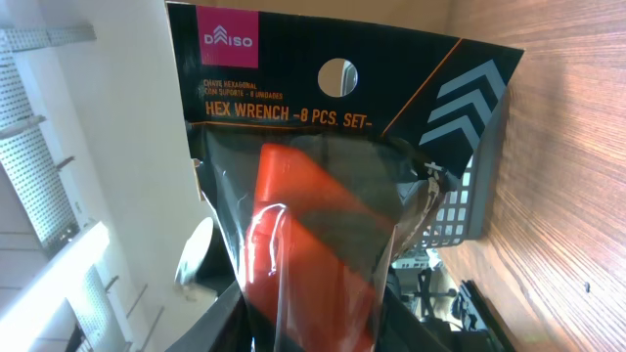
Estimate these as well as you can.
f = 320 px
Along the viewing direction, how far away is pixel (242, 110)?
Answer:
9.2 centimetres
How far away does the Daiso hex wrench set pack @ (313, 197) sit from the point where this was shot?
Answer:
8.5 centimetres
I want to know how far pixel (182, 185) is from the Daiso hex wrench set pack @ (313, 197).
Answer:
282.4 centimetres
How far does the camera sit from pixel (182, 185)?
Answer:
269.1 centimetres
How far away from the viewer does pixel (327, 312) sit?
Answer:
7.5 centimetres
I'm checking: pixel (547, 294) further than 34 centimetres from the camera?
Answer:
yep
